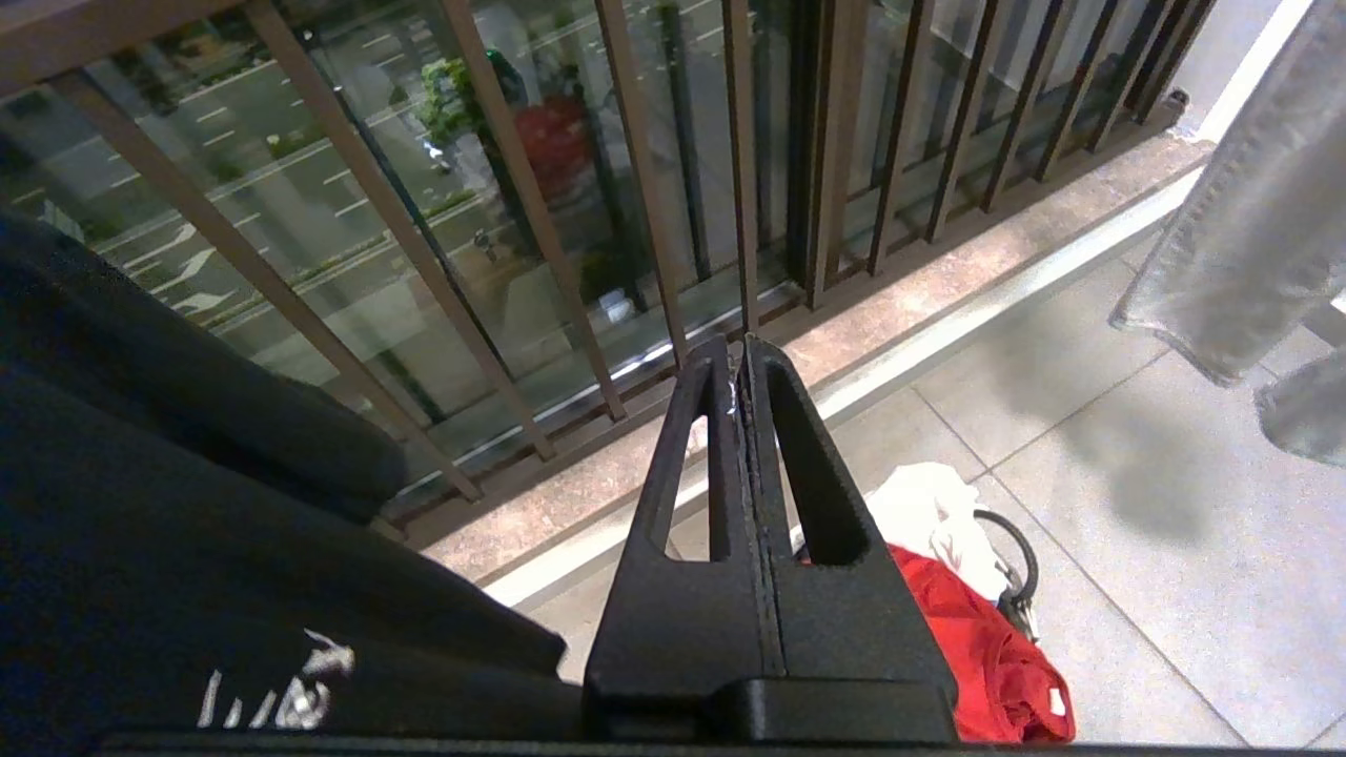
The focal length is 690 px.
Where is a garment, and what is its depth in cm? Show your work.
Location: (922, 503)
Edge pixels: (928, 557), (969, 486)
Span in the image = √((969 − 928)² + (557 − 486)²) = 82 px
Actual span ≈ 11.1 cm
Distance = focal length × actual span ÷ span in the image = 690 × 11.1 ÷ 82 = 93.4 cm
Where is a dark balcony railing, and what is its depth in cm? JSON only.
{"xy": [460, 198], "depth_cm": 72.6}
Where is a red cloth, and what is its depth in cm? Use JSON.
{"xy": [1006, 676], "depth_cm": 83.6}
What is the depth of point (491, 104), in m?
0.650
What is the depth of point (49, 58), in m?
0.440
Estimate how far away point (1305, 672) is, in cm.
107.5
